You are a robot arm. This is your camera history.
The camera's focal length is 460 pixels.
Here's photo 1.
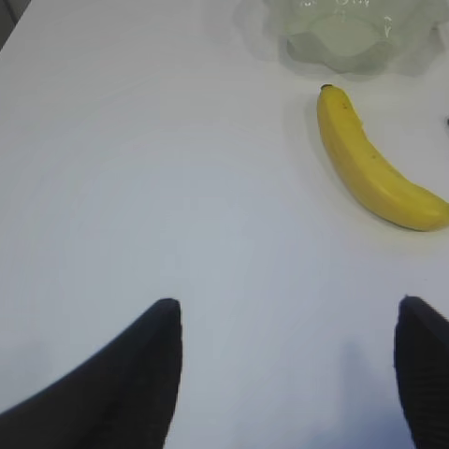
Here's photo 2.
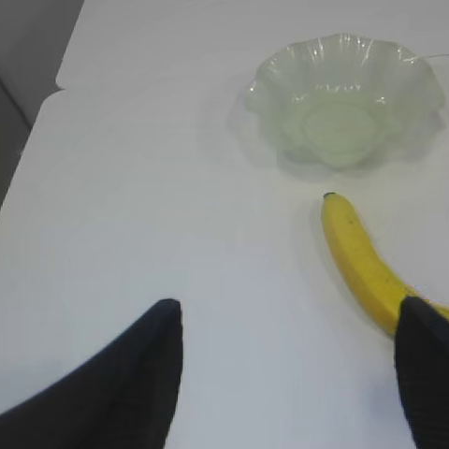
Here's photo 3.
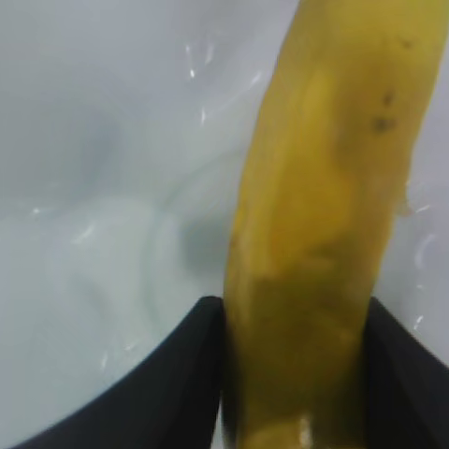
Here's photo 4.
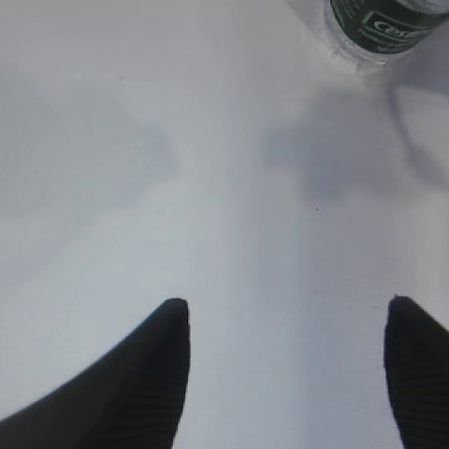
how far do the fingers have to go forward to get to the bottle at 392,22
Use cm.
About 12.1 cm, forward only.

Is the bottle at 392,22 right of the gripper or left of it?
From what I can see, right.

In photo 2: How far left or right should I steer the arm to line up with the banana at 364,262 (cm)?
Roughly 6.9 cm right.

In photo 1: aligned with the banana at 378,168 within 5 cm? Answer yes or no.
No.

